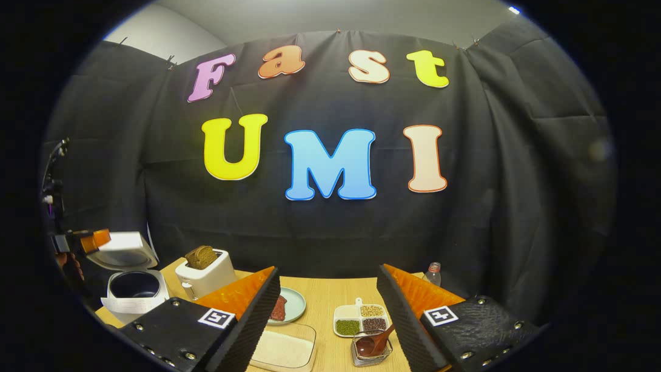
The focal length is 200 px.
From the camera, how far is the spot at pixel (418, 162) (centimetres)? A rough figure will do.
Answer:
73 centimetres or so.
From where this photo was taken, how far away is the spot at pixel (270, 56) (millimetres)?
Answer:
The camera is 731 millimetres from the spot at pixel (270, 56).
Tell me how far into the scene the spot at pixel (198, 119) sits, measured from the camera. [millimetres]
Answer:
Somewhere near 718 millimetres.
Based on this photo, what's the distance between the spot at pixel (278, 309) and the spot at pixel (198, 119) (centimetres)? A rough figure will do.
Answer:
~95 centimetres
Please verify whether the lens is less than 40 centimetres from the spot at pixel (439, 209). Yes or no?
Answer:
no
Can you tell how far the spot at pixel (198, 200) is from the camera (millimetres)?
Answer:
744 millimetres or so.
